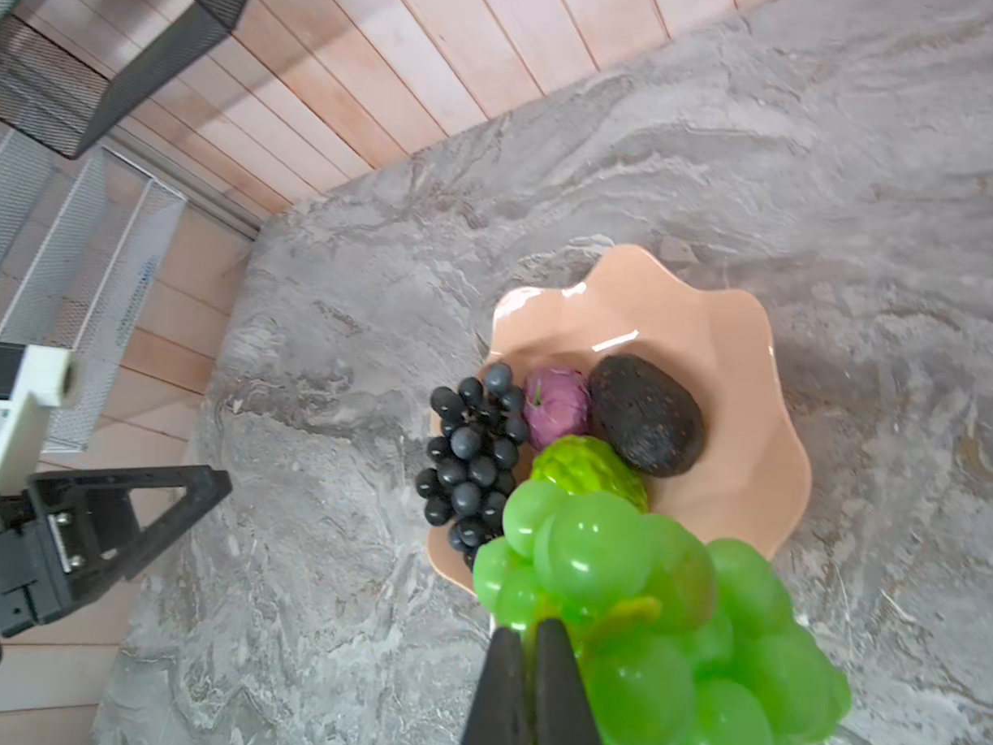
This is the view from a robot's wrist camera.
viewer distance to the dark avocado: 0.323 m.
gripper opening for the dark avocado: 0.053 m.
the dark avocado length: 0.084 m.
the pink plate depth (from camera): 0.303 m.
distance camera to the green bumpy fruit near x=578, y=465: 0.323 m.
